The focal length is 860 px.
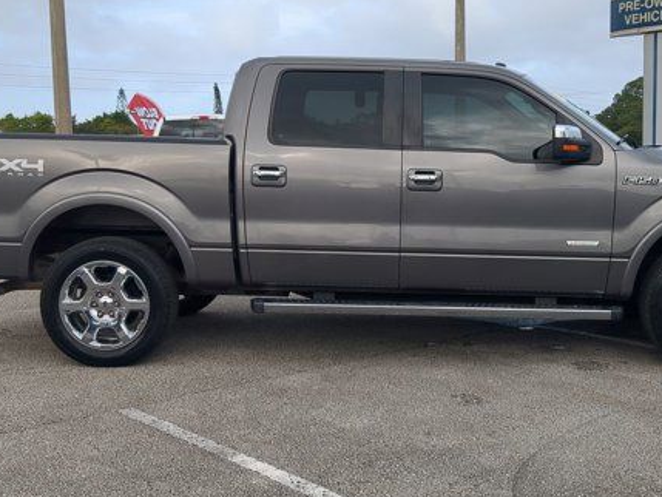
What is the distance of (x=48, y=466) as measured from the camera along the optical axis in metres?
3.88

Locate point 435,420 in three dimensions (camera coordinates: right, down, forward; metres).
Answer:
(0.55, 0.90, 4.45)

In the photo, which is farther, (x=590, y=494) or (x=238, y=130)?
(x=238, y=130)

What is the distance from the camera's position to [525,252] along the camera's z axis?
17.4ft

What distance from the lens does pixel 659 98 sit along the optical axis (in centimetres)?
1783

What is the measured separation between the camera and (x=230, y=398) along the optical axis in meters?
4.89

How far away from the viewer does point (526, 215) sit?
5284 mm

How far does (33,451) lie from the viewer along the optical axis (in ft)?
13.4

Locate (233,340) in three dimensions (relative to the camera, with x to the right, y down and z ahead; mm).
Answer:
(-714, 676, 6358)

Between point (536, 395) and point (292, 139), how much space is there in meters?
2.18

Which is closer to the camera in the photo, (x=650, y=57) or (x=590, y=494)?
(x=590, y=494)

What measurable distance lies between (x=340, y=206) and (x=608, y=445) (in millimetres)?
2195

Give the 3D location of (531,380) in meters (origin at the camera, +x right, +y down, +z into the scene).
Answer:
(1.23, 0.81, 5.19)

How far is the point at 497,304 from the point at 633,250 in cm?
91

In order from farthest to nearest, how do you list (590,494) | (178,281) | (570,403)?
(178,281)
(570,403)
(590,494)

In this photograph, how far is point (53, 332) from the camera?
18.1 feet

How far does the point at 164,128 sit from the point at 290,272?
26.2 ft

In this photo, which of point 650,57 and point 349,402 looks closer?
point 349,402

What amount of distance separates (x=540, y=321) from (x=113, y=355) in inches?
134

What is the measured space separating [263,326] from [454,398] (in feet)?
7.84

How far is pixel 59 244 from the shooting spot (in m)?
5.86

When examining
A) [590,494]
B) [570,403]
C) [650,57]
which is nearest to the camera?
[590,494]

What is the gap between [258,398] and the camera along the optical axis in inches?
192
